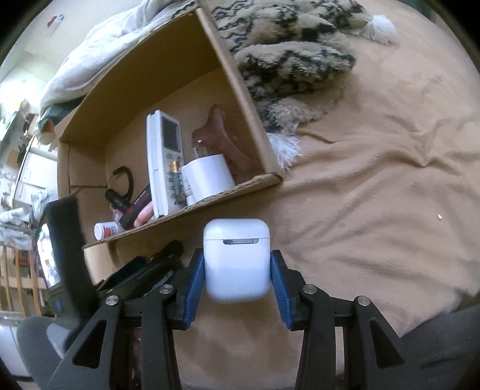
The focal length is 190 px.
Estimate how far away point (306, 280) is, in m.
0.146
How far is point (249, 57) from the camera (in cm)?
14.6
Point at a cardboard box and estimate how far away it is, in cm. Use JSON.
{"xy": [144, 69], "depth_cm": 15.0}
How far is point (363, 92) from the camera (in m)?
0.148
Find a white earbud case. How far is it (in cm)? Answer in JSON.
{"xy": [236, 258], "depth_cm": 10.4}
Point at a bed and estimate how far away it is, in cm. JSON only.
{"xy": [375, 186], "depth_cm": 13.4}
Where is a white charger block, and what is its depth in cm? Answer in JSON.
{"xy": [210, 177], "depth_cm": 16.5}
